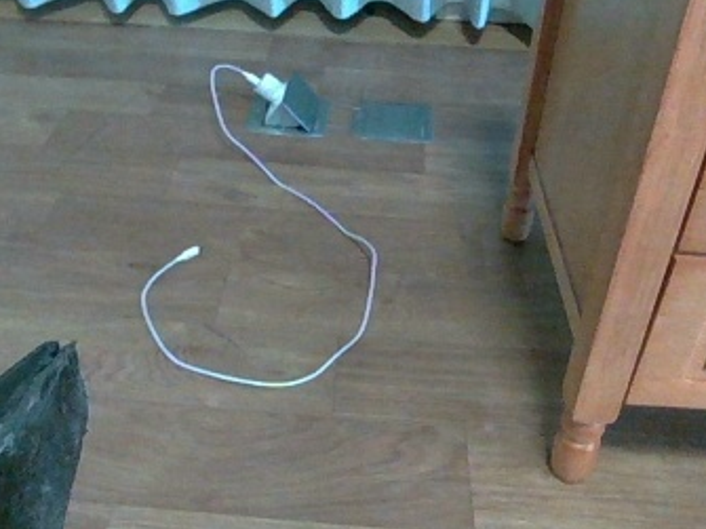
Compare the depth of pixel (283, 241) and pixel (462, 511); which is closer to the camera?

I'd say pixel (462, 511).

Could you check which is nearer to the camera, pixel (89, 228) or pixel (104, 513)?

pixel (104, 513)

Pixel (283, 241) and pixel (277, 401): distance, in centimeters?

The distance is about 26.0 cm.

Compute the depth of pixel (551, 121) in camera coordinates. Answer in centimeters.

Roughly 86.1 cm from the viewpoint.

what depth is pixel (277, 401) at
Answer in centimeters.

It's 82.8 cm away.

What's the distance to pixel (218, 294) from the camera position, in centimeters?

95.1 cm, roughly.

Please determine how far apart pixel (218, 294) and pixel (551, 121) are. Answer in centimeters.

Best guess: 40.9 cm.

